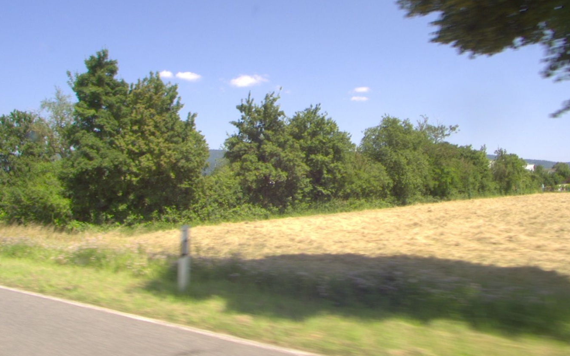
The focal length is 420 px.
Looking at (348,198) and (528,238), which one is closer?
(528,238)

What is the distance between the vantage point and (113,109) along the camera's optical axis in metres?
25.9

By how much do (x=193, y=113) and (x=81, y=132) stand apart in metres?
7.66

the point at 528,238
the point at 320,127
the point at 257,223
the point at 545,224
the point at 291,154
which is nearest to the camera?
the point at 528,238

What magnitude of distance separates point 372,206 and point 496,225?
23219 mm

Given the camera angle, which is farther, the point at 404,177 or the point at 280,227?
the point at 404,177

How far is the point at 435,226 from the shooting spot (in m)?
27.8

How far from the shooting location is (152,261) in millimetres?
9526

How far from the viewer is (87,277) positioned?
25.9 feet

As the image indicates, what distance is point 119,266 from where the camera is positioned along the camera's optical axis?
9.13 meters

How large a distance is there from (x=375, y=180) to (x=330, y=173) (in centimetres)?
1023

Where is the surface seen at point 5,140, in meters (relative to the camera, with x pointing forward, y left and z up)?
(40.77, 26.63, 3.39)

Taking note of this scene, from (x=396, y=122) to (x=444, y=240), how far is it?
117 ft

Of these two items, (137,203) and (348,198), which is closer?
(137,203)

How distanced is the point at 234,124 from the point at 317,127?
8391 millimetres

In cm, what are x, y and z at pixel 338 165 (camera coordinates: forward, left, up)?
(4163, -529, 120)

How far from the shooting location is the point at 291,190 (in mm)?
40255

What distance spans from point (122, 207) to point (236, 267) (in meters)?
20.3

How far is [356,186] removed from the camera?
47026 mm

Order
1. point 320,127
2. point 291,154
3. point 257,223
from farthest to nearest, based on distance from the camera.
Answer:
point 320,127 → point 291,154 → point 257,223

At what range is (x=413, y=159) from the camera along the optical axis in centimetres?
5415

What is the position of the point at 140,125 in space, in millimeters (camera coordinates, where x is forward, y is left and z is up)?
(26456, 8982, 3093)

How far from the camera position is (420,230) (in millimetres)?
23916
